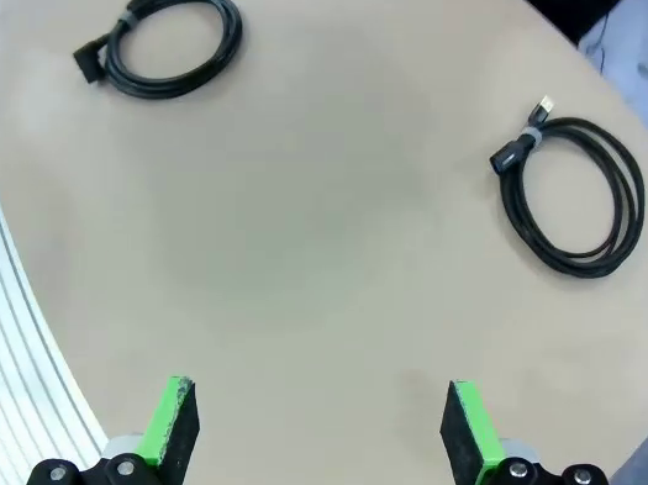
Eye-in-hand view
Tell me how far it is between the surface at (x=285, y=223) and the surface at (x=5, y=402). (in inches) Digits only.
18.7
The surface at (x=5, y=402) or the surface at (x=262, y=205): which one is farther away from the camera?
surface at (x=5, y=402)
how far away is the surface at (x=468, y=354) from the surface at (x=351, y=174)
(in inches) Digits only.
7.0
